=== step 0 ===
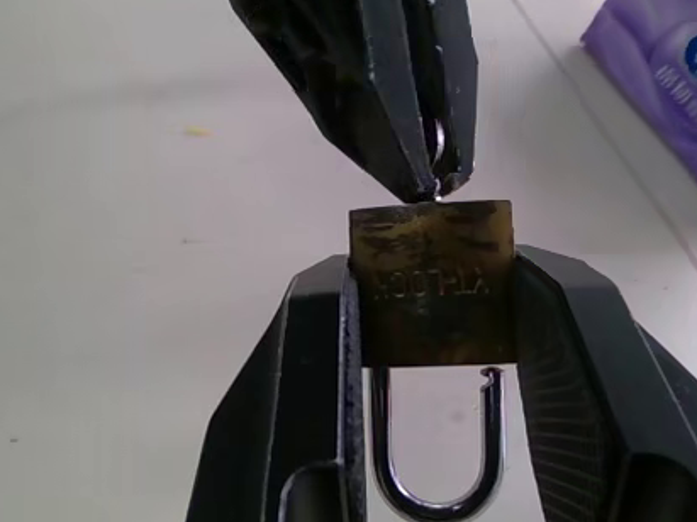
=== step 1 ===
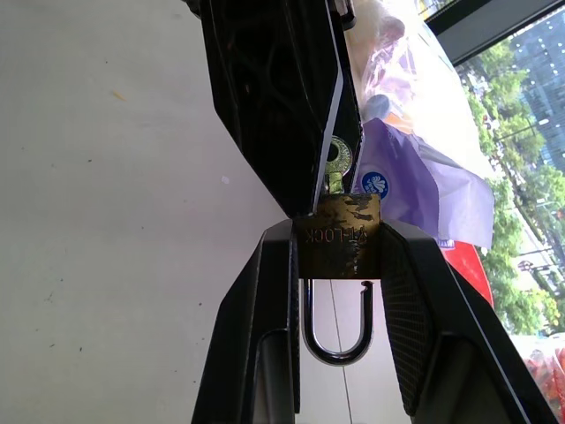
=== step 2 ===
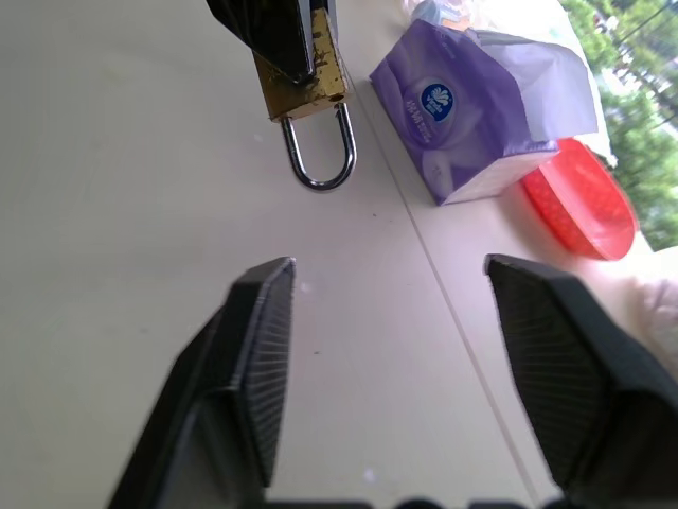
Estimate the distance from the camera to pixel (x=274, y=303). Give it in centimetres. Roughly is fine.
8 centimeters
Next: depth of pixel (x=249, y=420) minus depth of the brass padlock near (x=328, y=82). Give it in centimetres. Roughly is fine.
-6 centimeters
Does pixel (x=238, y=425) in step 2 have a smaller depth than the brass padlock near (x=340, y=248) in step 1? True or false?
true
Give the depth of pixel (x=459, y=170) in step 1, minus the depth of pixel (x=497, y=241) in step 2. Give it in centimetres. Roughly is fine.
-11 centimeters
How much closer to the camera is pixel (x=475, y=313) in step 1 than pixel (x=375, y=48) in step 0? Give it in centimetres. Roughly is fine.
3 centimeters
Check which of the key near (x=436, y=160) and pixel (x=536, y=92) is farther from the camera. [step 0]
pixel (x=536, y=92)
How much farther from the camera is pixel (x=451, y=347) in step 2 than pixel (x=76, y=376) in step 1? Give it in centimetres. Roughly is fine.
12 centimeters
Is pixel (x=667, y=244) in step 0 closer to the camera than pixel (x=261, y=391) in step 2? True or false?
false
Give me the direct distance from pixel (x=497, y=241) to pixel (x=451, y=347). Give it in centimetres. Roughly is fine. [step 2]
14 centimeters
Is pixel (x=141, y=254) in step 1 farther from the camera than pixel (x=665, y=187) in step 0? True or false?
false
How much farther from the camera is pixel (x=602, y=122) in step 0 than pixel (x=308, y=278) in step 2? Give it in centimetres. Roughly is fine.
7 centimeters
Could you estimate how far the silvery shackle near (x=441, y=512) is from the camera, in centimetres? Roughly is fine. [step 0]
10 centimeters
